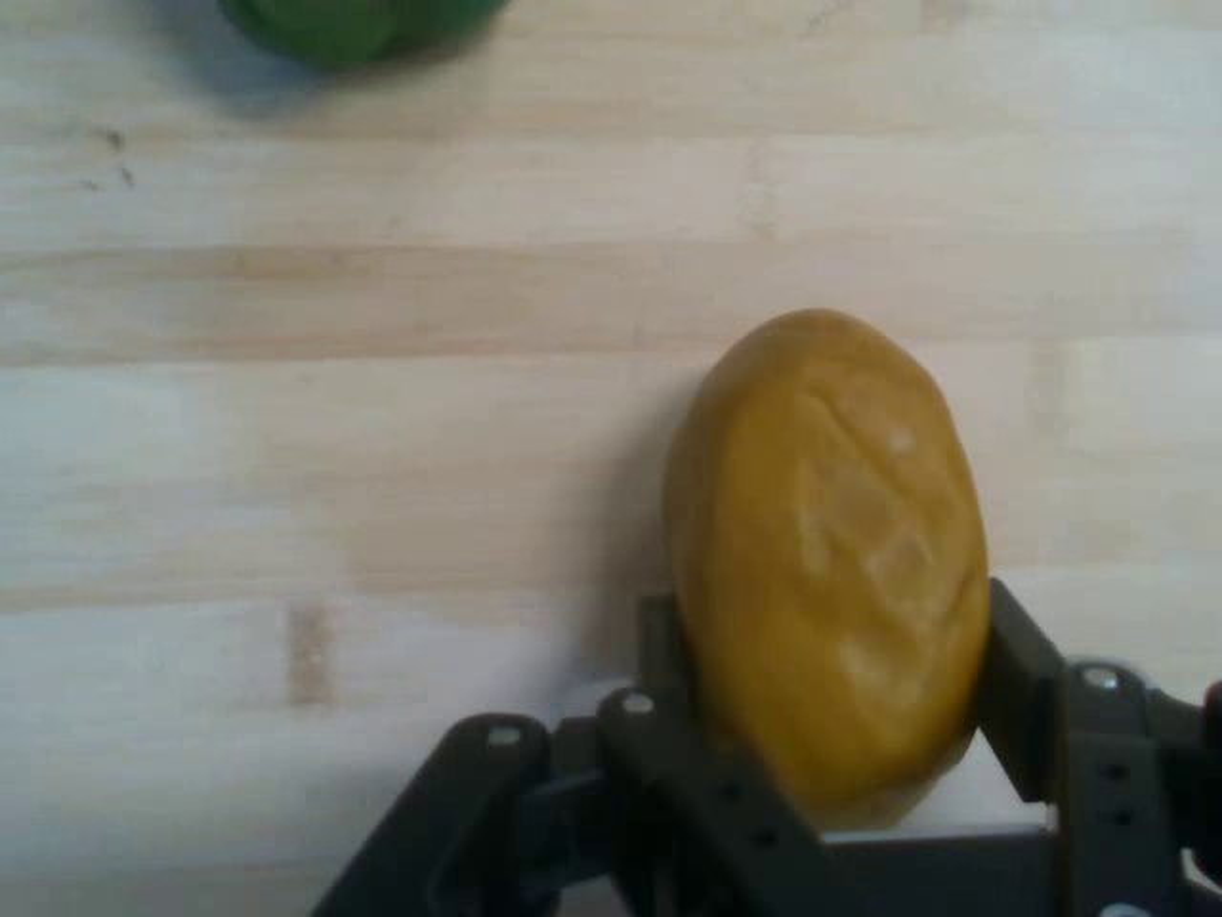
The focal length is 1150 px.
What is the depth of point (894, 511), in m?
0.158
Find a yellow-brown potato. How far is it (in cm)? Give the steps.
Pixel: (831, 553)
Endpoints: (678, 601), (980, 519)
Span in pixels = √((980 − 678)² + (601 − 519)²) = 313 px
Real span ≈ 4.4 cm
Depth = focal length × real span / span in pixels = 1150 × 4.4 / 313 = 16.2 cm
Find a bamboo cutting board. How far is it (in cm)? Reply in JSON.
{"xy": [382, 383], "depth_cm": 22.9}
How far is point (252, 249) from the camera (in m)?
0.232
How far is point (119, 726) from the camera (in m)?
0.213
